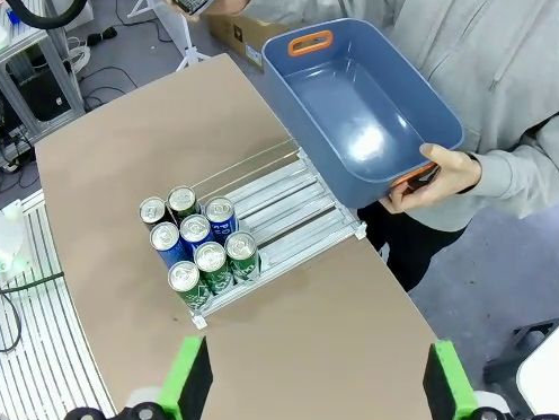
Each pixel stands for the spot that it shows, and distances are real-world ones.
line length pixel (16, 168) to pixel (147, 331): 182.2 cm
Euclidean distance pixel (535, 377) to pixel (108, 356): 85.6 cm
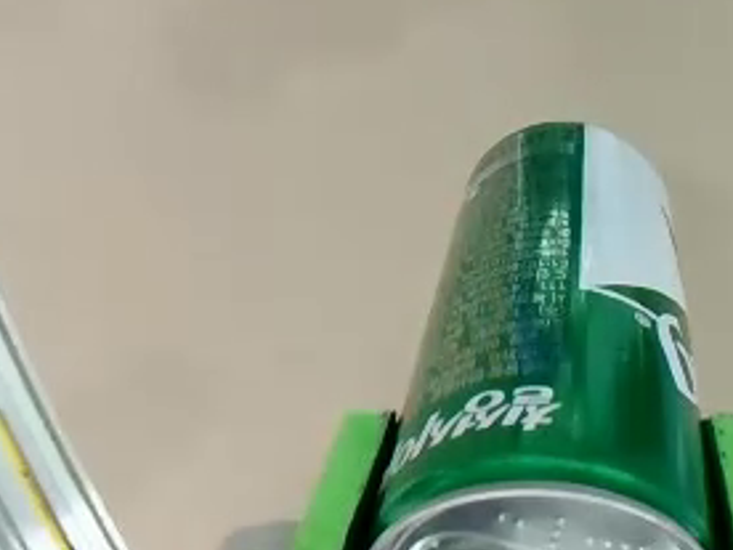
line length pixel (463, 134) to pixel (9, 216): 20.5 cm
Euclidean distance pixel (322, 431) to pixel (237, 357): 5.5 cm
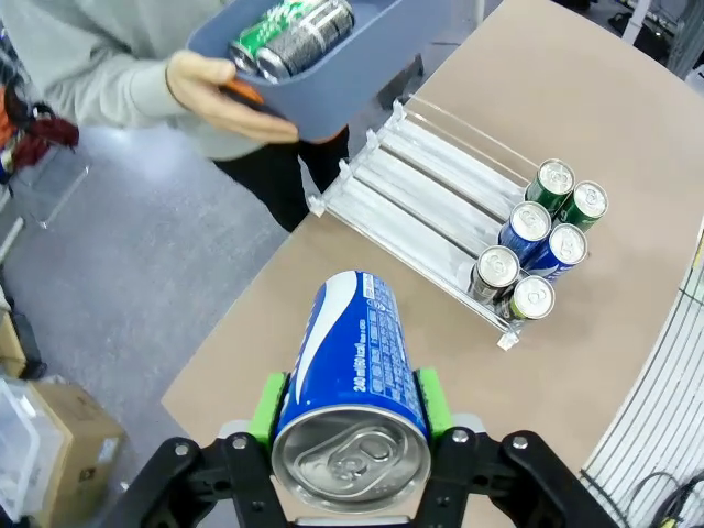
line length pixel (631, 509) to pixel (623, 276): 48.1 cm
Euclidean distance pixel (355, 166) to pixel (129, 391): 152.9 cm
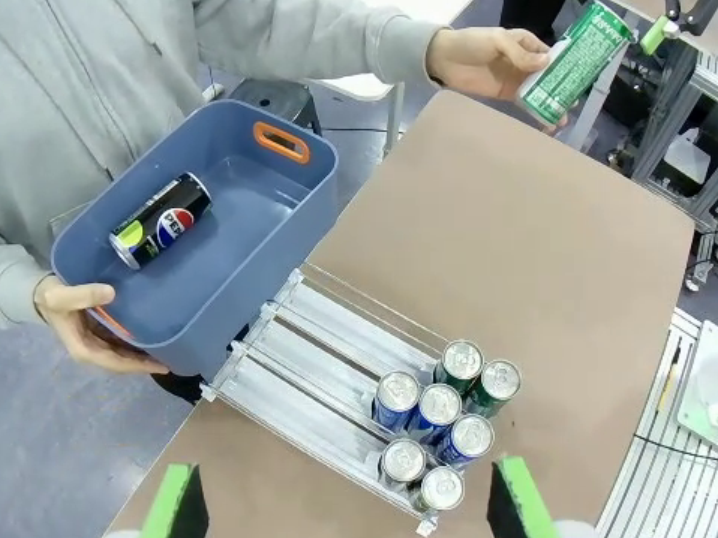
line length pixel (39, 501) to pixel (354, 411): 136.0 cm
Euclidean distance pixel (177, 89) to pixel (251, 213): 19.9 cm
